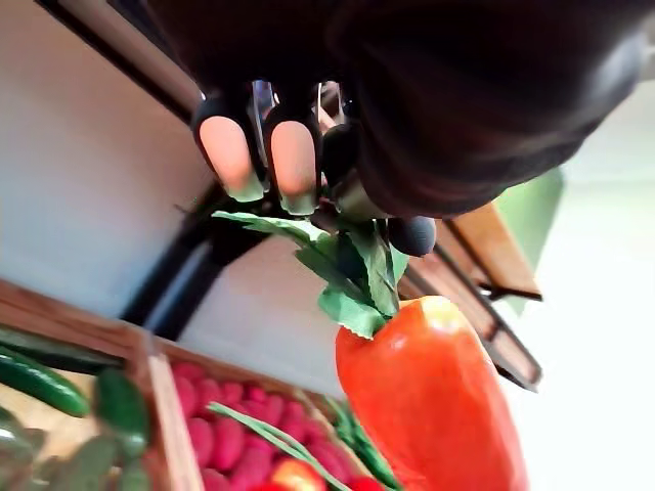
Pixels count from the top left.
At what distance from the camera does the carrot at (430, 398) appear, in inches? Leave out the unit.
4.8

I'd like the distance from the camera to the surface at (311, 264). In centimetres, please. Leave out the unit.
12.4

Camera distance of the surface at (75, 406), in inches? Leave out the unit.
11.9

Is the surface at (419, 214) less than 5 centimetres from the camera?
no

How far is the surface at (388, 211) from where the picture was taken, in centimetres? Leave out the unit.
8.7

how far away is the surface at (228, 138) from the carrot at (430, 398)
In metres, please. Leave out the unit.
0.118

